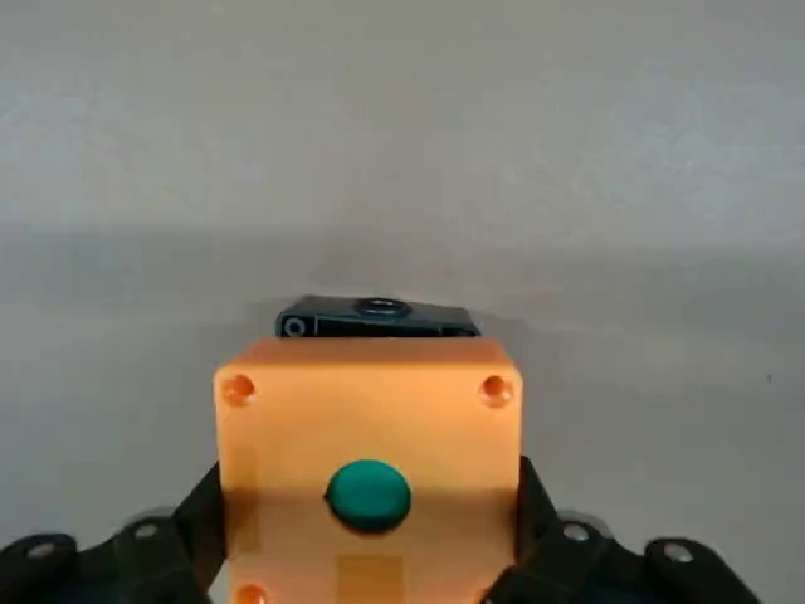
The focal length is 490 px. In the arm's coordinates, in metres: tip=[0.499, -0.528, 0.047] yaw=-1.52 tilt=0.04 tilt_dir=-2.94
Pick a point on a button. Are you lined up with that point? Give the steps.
Button: pixel (367, 495)
Where the gripper would land: (378, 467)
Offset right in the picture ≈ -0.001 m
Offset up in the picture ≈ 0.007 m (measured parallel to the ground, though from here the point appears below the landing spot)
Picture right, in the arm's axes = (cos(yaw), sin(yaw)) = (cos(-1.52), sin(-1.52)) = (0.051, -0.999)
Picture up, in the arm's axes = (-sin(yaw), cos(yaw)) = (0.999, 0.051)
Move = offset right * picture right + offset up * picture up = -0.001 * (0.051, -0.999) + 0.007 * (0.999, 0.051) = (0.007, 0.001) m
Goal = tip + move = (0.499, -0.528) + (0.007, 0.001) = (0.506, -0.527) m
Distance to move = sqrt(0.007^2 + 0.001^2) = 0.007 m
Lined up (within 0.02 m)? 0.007 < 0.02, so yes
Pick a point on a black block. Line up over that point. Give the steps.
Black block: pixel (377, 317)
Where the gripper would land: (378, 467)
Offset right in the picture ≈ -0.001 m
Offset up in the picture ≈ 0.044 m
Picture right, in the arm's axes = (cos(yaw), sin(yaw)) = (cos(-1.52), sin(-1.52)) = (0.051, -0.999)
Picture up, in the arm's axes = (-sin(yaw), cos(yaw)) = (0.999, 0.051)
Move = offset right * picture right + offset up * picture up = -0.001 * (0.051, -0.999) + 0.044 * (0.999, 0.051) = (0.044, 0.003) m
Goal = tip + move = (0.499, -0.528) + (0.044, 0.003) = (0.543, -0.525) m
Distance to move = sqrt(0.044^2 + 0.003^2) = 0.044 m
Already lined up (within 0.02 m)? 0.044 >= 0.02, so no
